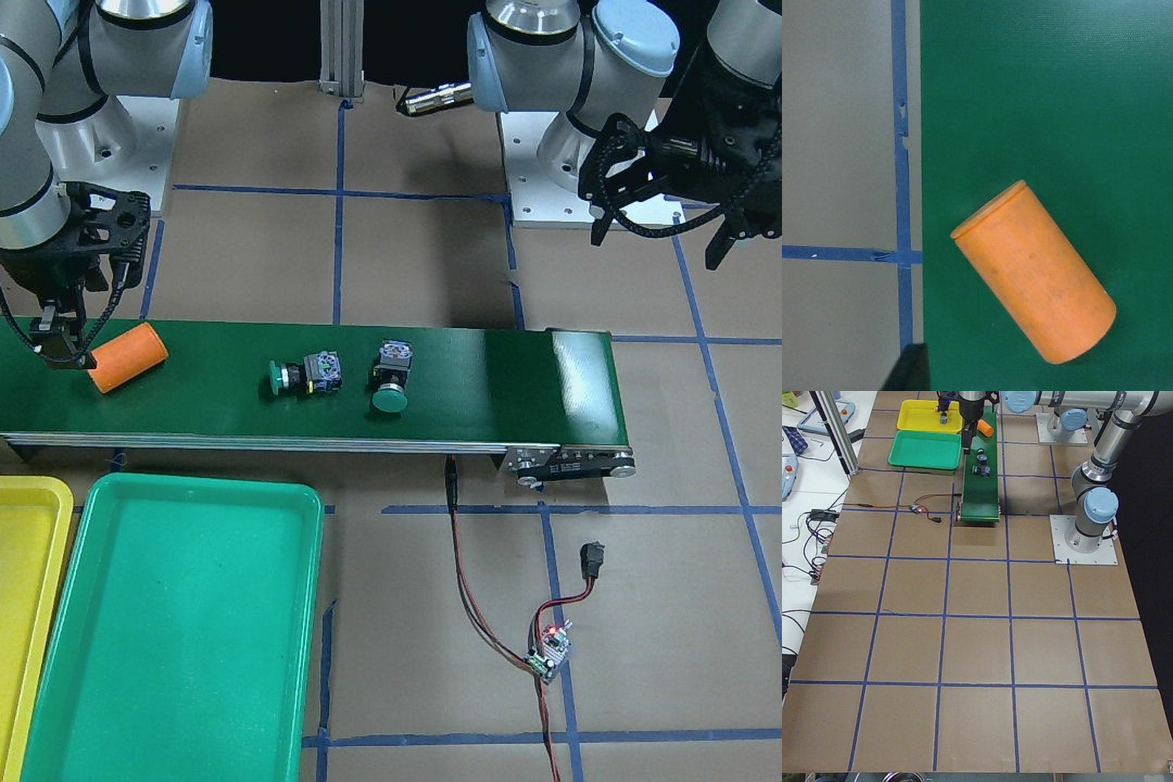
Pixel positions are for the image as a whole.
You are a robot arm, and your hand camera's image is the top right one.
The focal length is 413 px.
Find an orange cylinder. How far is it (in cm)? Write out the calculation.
Position in the image: (1037, 273)
Edge pixels: (1001, 303), (1074, 248)
Apparent size = √((1074 − 1001)² + (303 − 248)²) = 91 px
True size ≈ 4.5 cm
Distance = focal length × true size ÷ apparent size = 413 × 4.5 ÷ 91 = 20.4 cm
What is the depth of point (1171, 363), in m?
0.228
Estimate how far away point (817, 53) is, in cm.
28.9
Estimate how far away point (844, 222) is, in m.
0.302
